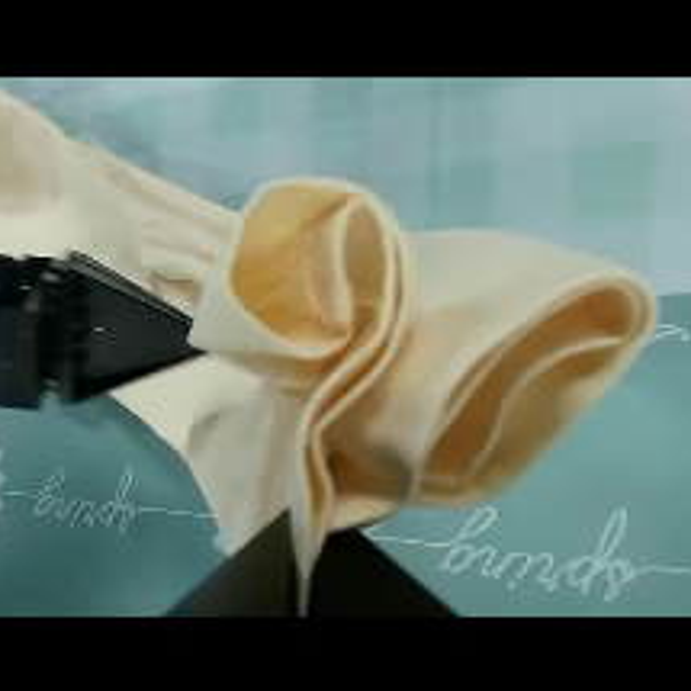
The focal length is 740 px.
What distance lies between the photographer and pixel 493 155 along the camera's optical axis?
41.6cm

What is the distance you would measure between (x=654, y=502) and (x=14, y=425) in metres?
0.449

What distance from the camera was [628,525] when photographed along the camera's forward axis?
36.6 cm

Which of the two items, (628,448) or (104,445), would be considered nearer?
(628,448)

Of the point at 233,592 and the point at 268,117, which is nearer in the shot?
the point at 233,592

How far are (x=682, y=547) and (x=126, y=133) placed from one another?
1.452 ft

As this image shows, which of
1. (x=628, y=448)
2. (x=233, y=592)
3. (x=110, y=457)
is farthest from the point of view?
(x=110, y=457)

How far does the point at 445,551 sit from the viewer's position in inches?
15.85

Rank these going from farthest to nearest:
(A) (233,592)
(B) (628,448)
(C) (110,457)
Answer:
(C) (110,457) > (B) (628,448) > (A) (233,592)

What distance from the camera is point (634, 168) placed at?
38.3 centimetres

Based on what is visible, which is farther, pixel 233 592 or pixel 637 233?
pixel 637 233

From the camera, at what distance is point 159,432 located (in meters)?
0.486

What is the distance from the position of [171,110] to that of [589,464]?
1.187 ft

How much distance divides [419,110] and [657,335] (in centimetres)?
18.4

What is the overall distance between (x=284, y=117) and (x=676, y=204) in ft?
0.784

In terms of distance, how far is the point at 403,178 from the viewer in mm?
438

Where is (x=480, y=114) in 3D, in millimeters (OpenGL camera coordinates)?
(74, 128, -422)

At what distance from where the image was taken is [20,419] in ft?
1.817

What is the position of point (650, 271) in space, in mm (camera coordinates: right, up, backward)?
(149, 36, -375)

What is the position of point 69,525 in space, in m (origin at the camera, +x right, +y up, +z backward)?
(-0.201, -0.131, -0.520)

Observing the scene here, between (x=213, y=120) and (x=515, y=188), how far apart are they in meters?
0.215

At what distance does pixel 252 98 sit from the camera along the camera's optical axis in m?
0.493

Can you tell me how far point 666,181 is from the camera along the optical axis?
1.233ft
